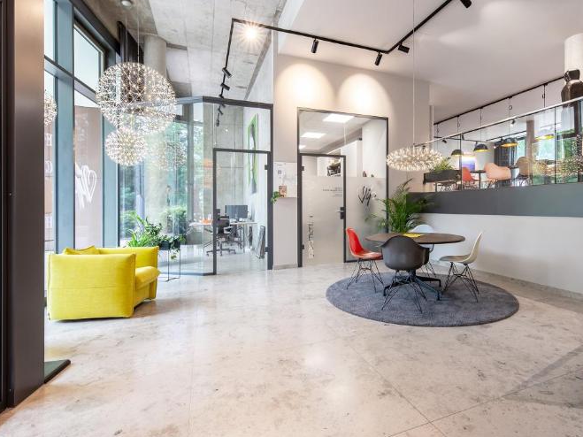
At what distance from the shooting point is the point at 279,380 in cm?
243

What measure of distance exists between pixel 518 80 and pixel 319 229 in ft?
21.9

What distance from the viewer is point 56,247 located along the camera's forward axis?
17.5 ft

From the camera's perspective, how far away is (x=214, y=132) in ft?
21.0

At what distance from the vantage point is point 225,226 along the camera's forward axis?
22.4 feet

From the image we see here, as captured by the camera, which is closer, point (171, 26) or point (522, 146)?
point (522, 146)

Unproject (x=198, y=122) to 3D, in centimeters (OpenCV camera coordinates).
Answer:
(-174, -193, 644)

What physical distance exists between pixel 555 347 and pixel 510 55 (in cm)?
626

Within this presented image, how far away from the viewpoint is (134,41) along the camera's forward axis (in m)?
7.64

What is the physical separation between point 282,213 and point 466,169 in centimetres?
393

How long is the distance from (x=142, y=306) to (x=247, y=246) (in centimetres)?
333

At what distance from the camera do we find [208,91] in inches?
450

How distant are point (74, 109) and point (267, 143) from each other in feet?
10.5

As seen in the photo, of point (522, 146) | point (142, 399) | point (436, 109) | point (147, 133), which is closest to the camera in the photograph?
point (142, 399)

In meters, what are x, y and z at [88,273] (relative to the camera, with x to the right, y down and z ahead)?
(-2.23, 0.60, 3.99)

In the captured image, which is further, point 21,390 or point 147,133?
point 147,133

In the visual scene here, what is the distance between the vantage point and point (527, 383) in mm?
2119

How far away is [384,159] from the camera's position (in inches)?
279

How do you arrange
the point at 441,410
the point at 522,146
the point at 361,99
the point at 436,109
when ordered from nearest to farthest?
1. the point at 441,410
2. the point at 522,146
3. the point at 361,99
4. the point at 436,109

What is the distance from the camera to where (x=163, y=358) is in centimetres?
297

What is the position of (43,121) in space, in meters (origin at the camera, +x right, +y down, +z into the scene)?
(-1.80, -0.74, 2.61)

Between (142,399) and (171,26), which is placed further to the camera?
(171,26)

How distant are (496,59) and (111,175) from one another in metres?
8.59
